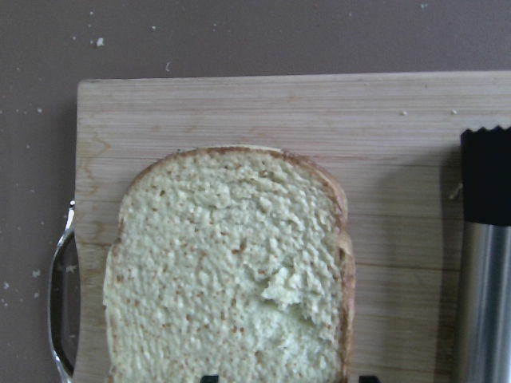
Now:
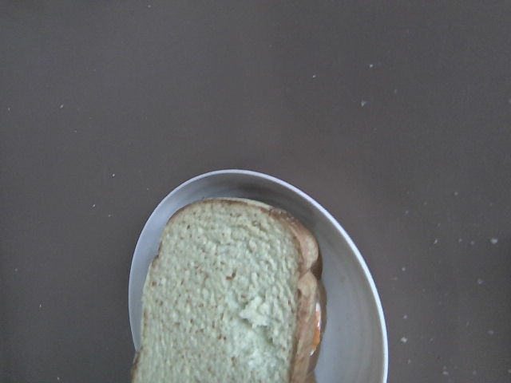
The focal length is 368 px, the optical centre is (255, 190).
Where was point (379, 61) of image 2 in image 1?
out of view
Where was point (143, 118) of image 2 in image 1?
out of view
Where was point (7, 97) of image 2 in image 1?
out of view
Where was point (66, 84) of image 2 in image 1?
out of view
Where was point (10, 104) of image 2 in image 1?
out of view
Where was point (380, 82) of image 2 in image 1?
out of view
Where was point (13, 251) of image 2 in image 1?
out of view
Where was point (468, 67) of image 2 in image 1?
out of view
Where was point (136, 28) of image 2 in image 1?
out of view
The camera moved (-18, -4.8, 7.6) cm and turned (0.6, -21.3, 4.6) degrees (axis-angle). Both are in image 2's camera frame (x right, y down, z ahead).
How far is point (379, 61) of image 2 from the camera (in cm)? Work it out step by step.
Same point in image 1: out of view, so can't triangulate
Depth by eye ~ 21.1 cm
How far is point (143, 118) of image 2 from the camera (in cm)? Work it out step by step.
Same point in image 1: out of view, so can't triangulate
Depth by eye ~ 31.5 cm
